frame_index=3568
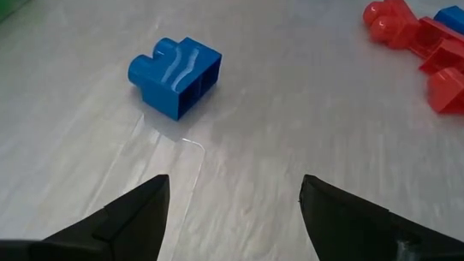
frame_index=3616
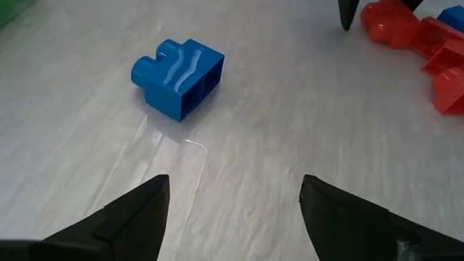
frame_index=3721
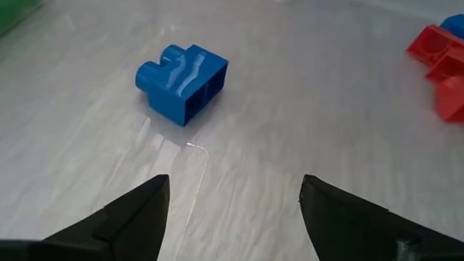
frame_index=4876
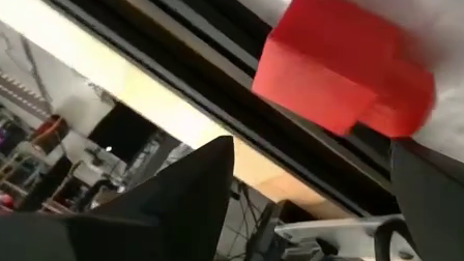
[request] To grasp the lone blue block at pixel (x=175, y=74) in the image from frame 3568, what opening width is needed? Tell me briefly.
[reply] It's about 2.7 inches across.
